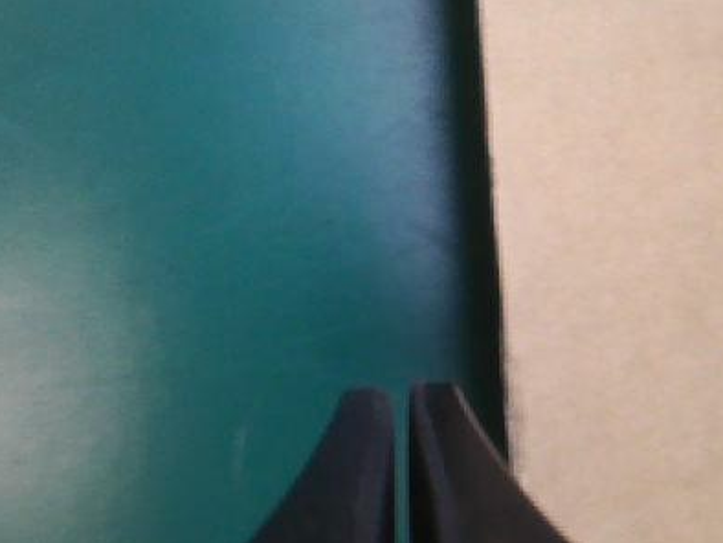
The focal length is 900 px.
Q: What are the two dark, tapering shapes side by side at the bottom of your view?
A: Your gripper's fingertips
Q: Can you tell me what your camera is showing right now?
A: Two dark gripper fingertips are in front of a slightly shiny teal-green surface, with a flat tan surface along the right side.
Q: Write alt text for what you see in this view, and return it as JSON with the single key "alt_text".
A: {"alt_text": "Blurry close-up of a smooth teal-green surface beside a tan, cardboard-like surface, with two dark gripper fingertips at the bottom."}
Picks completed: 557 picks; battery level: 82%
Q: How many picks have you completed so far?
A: 557 picks
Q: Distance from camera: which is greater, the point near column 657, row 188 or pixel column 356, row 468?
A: The point near column 657, row 188.
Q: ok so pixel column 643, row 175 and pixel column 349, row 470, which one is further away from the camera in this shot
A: Pixel column 643, row 175.
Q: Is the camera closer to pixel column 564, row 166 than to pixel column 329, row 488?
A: No.
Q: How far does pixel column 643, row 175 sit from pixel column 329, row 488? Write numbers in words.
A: Sixteen centimetres.
